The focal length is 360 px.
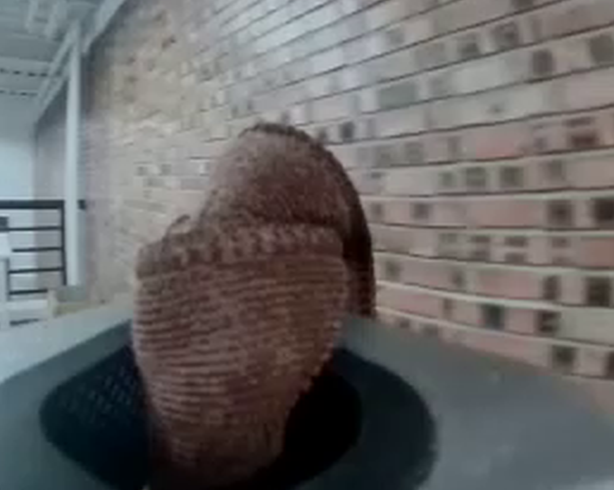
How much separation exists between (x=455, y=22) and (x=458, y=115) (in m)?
0.173

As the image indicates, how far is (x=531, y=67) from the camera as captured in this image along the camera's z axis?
0.525 m

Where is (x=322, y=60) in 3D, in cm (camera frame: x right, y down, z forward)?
(5.4, -43.7, 80.8)

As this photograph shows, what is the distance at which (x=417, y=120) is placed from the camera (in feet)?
2.263

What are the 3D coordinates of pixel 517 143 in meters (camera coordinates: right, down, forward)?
(0.359, -0.145, 0.578)

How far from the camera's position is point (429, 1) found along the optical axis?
0.600m

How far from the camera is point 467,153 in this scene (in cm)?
64.1

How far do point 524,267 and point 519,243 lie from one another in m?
0.041

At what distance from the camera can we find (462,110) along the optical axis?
0.625 m

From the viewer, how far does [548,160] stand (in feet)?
1.807

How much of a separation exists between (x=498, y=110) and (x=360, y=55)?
32.2 cm

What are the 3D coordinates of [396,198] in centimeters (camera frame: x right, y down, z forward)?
(18.4, -8.9, 76.1)

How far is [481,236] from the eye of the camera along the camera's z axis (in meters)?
0.659

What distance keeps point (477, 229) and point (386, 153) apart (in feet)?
0.761

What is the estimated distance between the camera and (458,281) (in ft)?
2.323

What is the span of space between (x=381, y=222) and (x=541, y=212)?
0.313 meters

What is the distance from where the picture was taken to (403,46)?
2.184ft
